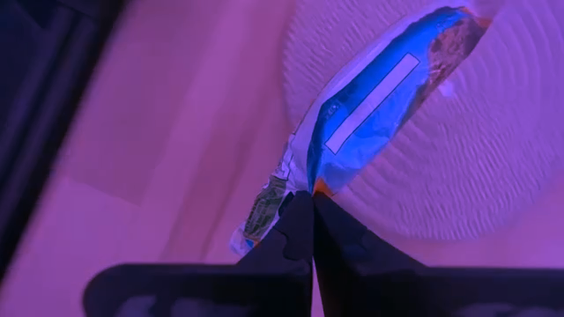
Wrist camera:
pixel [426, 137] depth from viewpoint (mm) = 174
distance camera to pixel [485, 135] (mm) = 179
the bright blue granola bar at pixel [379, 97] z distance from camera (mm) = 104
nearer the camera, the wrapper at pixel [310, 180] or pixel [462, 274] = pixel [462, 274]
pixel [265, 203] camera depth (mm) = 113
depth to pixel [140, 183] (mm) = 162
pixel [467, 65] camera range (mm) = 175
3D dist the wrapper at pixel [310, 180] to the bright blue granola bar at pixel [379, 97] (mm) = 39
